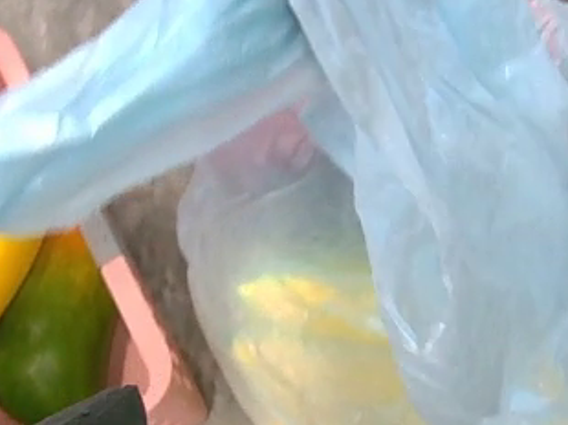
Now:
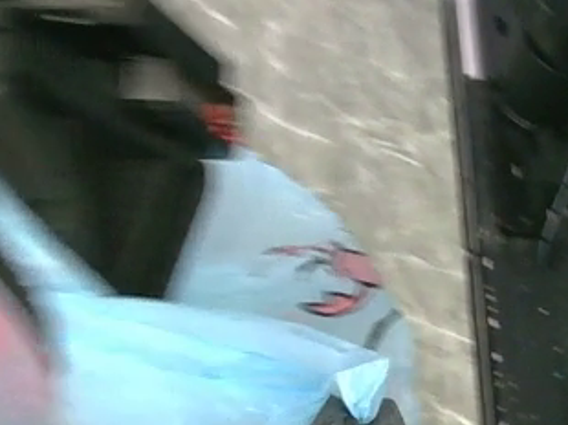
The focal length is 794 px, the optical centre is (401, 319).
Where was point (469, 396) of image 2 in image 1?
out of view
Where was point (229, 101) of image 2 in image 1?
out of view
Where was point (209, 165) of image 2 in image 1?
out of view
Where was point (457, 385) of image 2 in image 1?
out of view
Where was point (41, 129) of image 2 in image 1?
out of view
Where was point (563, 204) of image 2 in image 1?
out of view
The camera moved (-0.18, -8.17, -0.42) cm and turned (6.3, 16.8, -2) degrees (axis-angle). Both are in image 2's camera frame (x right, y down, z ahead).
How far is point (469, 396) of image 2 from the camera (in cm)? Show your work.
In image 1: out of view, so can't triangulate
Depth ≈ 43.9 cm
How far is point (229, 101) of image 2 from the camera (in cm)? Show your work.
In image 1: out of view, so can't triangulate
Depth ≈ 21.9 cm
